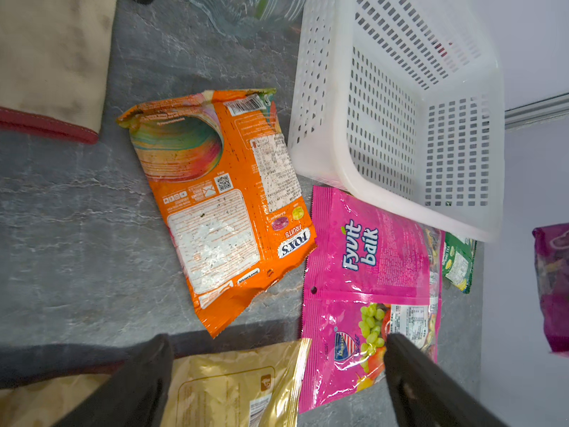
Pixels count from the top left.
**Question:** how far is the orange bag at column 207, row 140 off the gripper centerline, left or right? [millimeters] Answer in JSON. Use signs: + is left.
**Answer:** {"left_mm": 50}

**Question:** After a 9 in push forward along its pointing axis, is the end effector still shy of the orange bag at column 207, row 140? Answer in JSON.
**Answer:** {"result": false}

